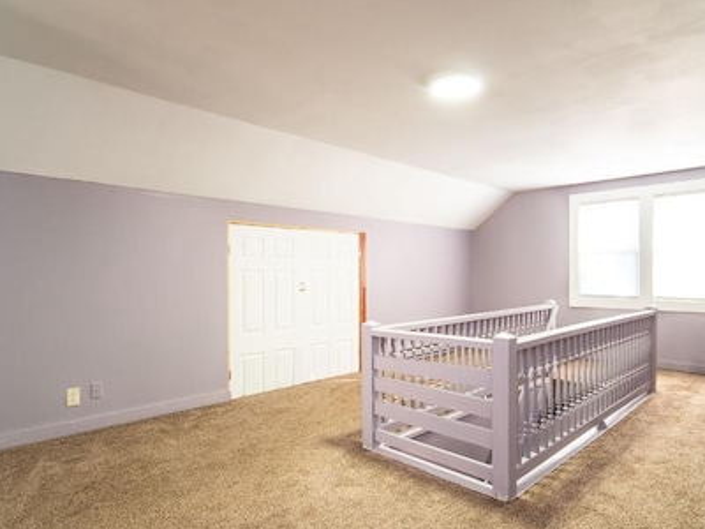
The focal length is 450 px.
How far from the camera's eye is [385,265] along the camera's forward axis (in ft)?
18.5

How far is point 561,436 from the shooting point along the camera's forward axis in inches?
104

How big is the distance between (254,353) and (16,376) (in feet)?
6.03

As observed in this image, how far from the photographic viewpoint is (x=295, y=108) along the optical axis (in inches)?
128

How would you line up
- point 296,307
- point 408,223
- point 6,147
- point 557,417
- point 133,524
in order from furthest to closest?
point 408,223
point 296,307
point 6,147
point 557,417
point 133,524

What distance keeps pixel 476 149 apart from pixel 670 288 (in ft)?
9.63

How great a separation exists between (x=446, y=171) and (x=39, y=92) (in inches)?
145

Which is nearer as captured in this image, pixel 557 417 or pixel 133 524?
pixel 133 524

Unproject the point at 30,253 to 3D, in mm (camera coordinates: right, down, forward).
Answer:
(-2191, -68, 3273)

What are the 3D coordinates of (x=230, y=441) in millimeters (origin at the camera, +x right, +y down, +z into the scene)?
(-840, 1241, 3156)

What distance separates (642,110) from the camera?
10.3 ft

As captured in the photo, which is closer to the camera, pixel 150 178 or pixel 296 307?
pixel 150 178

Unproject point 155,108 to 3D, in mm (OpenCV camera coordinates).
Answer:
(-1317, -1049, 3235)

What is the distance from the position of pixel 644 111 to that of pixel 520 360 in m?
2.15

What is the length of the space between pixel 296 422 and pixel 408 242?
10.1 ft

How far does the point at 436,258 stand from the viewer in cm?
627

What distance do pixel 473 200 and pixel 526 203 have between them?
766 mm

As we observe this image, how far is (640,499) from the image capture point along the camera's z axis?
84.5 inches

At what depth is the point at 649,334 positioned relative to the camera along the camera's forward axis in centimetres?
388

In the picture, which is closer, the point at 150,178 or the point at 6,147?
the point at 6,147

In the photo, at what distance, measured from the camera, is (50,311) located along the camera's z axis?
3.34 meters

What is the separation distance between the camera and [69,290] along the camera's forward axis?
135 inches

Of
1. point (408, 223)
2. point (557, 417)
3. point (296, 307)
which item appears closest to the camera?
point (557, 417)
